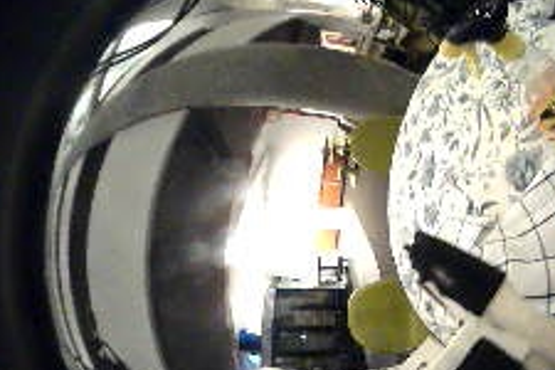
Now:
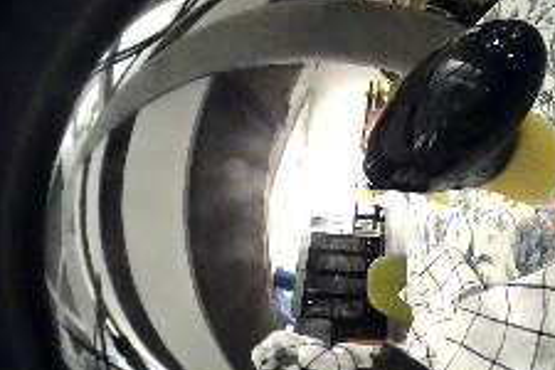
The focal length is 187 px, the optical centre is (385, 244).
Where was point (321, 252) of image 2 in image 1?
[286, 308]
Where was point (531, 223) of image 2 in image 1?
[515, 156]
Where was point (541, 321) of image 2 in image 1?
out of view
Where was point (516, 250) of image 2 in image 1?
[513, 179]
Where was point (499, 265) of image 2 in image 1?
[504, 199]
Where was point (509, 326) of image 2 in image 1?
[537, 226]
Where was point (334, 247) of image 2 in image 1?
[299, 302]
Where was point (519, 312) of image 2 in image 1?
[539, 210]
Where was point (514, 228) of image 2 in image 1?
[503, 167]
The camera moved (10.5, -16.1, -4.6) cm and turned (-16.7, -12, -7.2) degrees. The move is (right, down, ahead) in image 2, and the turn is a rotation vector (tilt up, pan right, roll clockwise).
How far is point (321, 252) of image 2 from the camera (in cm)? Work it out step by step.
Same point in image 1: (286, 308)
Lens distortion: too large to triangulate
Estimated depth ≈ 417.8 cm
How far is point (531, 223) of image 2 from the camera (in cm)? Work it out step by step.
Same point in image 1: (515, 156)
Lens distortion: too large to triangulate
Estimated depth ≈ 21.1 cm
